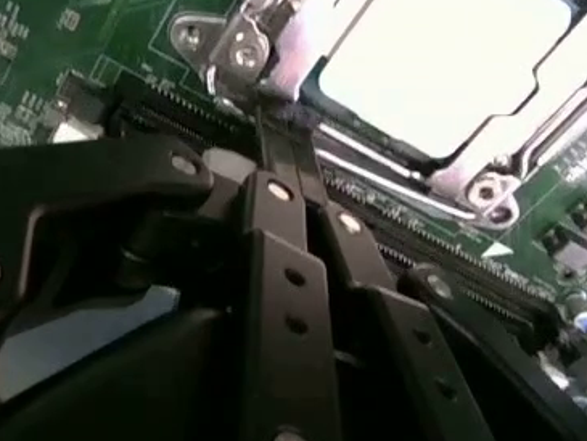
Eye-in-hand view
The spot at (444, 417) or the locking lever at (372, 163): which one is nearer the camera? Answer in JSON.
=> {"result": "spot at (444, 417)"}
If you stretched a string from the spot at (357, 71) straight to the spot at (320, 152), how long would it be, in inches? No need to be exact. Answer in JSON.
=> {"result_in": 1}
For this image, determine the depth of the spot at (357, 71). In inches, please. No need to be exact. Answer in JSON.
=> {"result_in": 6}
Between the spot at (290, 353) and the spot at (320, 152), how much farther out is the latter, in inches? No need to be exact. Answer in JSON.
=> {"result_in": 3}
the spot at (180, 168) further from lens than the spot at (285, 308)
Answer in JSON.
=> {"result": true}
